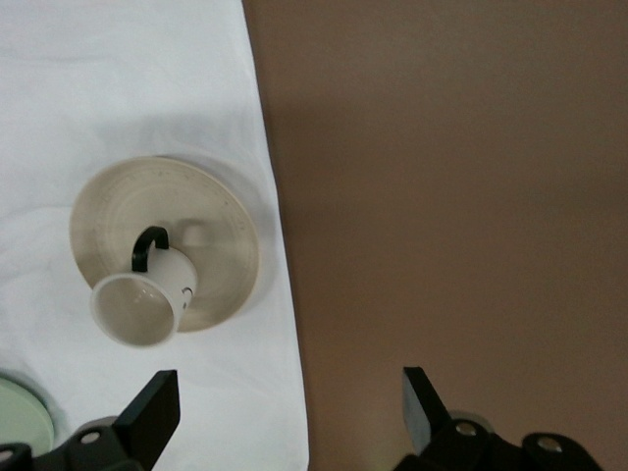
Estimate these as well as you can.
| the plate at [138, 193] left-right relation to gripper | left |
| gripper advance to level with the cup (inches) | 12 |
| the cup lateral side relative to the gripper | left |
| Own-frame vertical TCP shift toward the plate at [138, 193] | up |
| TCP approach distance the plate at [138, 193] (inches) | 11 |
